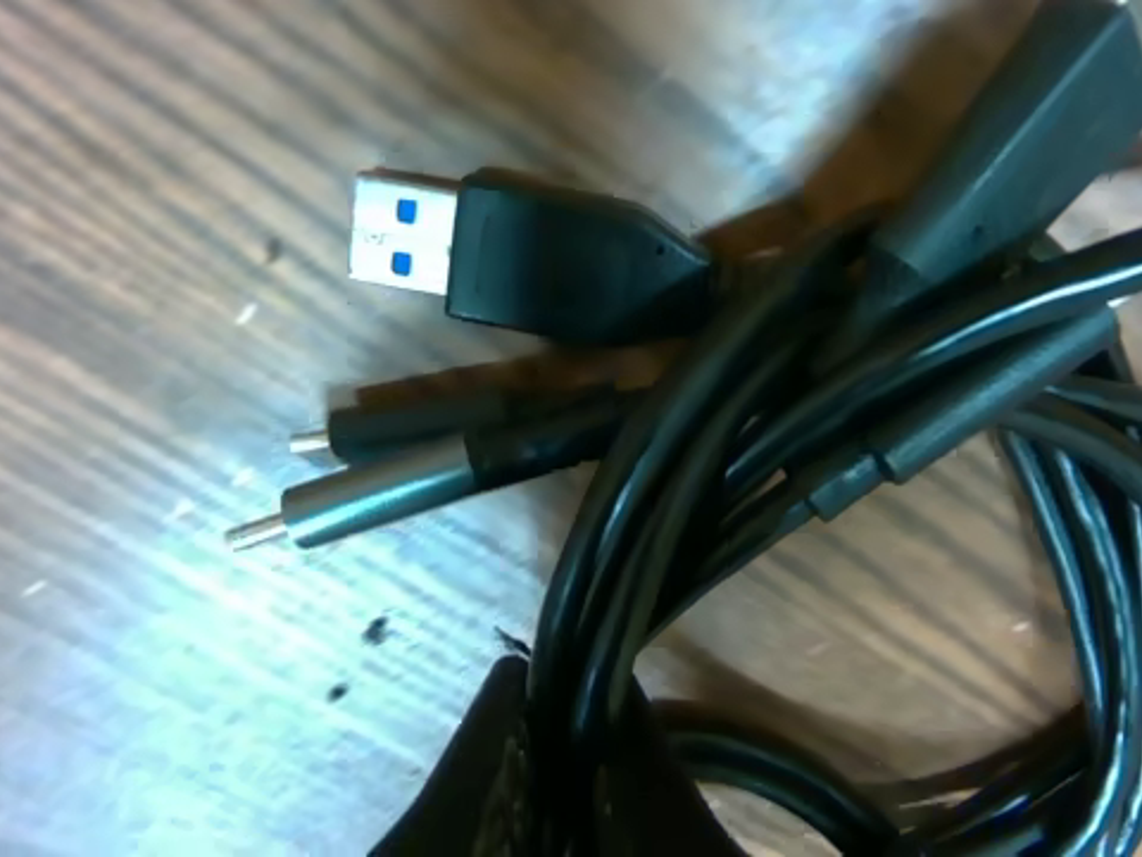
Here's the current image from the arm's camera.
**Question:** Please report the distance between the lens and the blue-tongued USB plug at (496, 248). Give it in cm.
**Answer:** about 9 cm

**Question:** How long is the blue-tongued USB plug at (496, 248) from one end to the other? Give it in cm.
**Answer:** about 4 cm

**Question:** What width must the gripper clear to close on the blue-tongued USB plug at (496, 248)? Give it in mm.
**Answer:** about 17 mm

